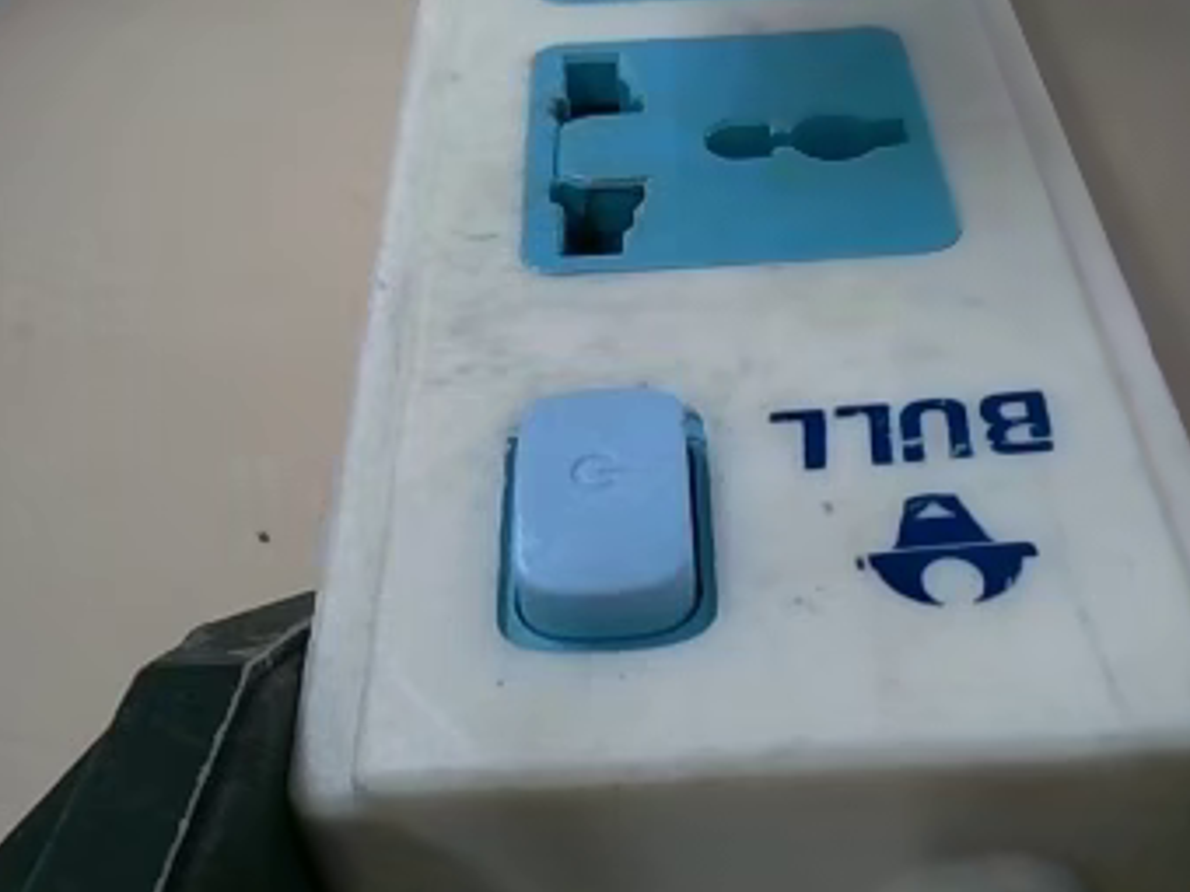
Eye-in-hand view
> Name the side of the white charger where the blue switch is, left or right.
Left
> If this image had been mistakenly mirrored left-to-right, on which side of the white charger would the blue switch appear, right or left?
Right
